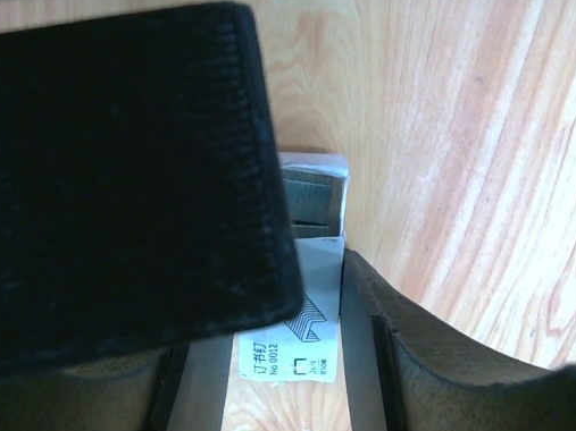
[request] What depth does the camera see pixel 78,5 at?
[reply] It's about 12.0cm away.
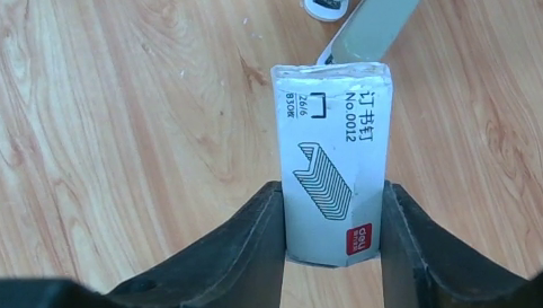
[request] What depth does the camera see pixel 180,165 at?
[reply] It's about 30.9cm away.
